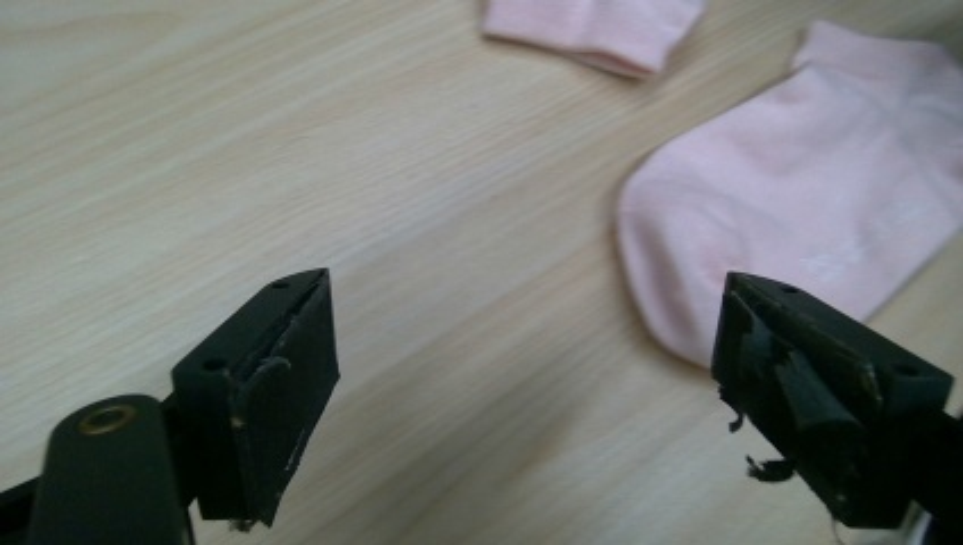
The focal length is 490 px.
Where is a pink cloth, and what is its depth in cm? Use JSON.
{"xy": [805, 194], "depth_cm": 16.3}
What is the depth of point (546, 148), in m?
0.16
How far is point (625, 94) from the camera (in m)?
0.17
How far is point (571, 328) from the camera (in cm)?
14.0
